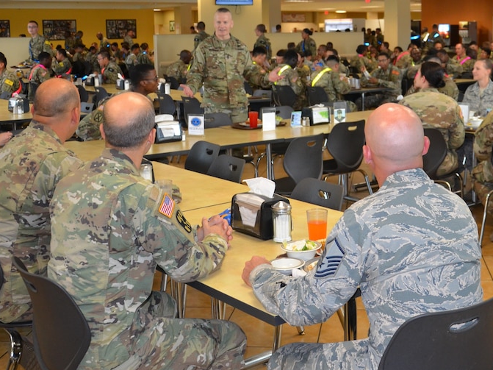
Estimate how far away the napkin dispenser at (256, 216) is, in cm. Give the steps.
Edges: (231, 202), (289, 202)
Actual size ≈ 20.6 cm
Size in the image = 289 - 231 = 58 px
Focal length ≈ 760 px
Depth = focal length * actual size / size in the image = 760 * 20.6 / 58 = 269.9 cm
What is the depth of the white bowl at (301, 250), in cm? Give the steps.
Edges: (281, 246), (317, 253)
Actual size ≈ 11.8 cm
Size in the image = sqrt((317 - 281)^2 + (253 - 246)^2) = 37 px
Depth = focal length * actual size / size in the image = 760 * 11.8 / 37 = 242.4 cm
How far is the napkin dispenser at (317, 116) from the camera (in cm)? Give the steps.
Edges: (301, 115), (330, 115)
Actual size ≈ 22.2 cm
Size in the image = 330 - 301 = 29 px
Depth = focal length * actual size / size in the image = 760 * 22.2 / 29 = 581.8 cm
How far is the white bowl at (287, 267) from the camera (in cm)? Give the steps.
Edges: (271, 261), (303, 266)
Actual size ≈ 10.0 cm
Size in the image = sqrt((303 - 271)^2 + (266 - 261)^2) = 32 px
Depth = focal length * actual size / size in the image = 760 * 10.0 / 32 = 237.5 cm
